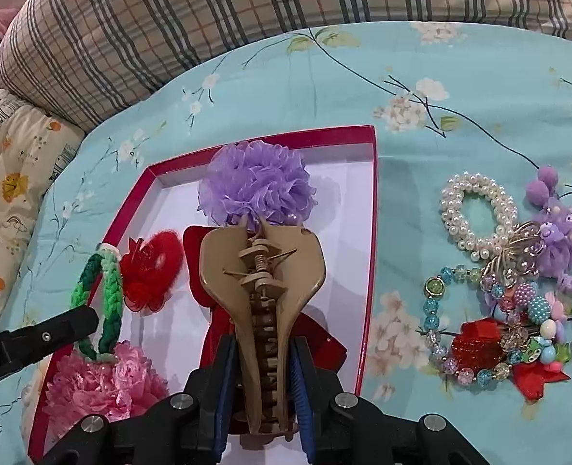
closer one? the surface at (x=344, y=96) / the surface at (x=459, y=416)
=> The surface at (x=459, y=416) is closer to the camera.
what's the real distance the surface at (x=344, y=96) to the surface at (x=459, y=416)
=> Looks like 0.248 m.
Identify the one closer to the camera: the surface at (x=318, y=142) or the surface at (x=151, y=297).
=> Going with the surface at (x=151, y=297).
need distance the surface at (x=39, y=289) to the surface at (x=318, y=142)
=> Just about 0.362 m.
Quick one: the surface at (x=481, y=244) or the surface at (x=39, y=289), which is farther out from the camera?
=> The farther one is the surface at (x=39, y=289).
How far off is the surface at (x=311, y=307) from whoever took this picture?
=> It's roughly 0.154 m from the lens.
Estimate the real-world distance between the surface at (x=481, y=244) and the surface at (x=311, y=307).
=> approx 0.107 m
